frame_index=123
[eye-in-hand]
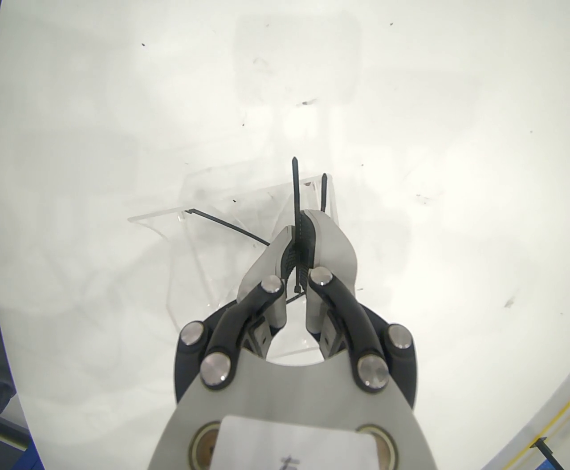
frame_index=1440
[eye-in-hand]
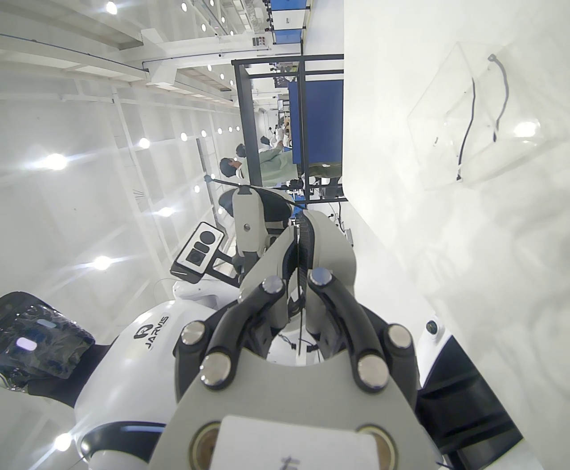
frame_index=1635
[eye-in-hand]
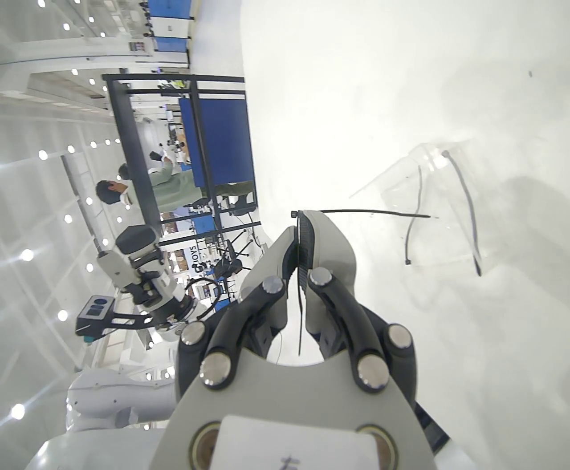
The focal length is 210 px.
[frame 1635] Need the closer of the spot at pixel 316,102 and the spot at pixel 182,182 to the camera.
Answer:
The spot at pixel 316,102 is closest.
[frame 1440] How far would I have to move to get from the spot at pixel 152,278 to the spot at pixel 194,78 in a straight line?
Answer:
Straight line: 5302 mm.
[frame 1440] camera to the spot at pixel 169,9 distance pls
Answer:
Around 4089 mm.
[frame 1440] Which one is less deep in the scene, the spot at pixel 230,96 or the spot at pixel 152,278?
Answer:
The spot at pixel 152,278, it seems.
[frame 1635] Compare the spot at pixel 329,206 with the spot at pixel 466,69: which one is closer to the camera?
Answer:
The spot at pixel 466,69 is the nearer one.
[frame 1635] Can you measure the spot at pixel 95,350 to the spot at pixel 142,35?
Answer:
Somewhere around 6661 mm.
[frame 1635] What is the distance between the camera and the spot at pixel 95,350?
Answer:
It's about 3757 mm away.
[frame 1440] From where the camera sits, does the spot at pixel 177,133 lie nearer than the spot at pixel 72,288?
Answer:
nope
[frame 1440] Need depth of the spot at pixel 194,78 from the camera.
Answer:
The depth is 5579 mm.
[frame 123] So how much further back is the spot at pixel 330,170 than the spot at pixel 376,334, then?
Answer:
About 55 mm further away.
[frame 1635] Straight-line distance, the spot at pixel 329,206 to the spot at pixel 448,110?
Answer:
Somewhere around 180 mm.
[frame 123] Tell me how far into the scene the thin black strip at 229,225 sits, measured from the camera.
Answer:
Close to 129 mm.
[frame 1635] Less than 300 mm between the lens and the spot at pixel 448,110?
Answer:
yep
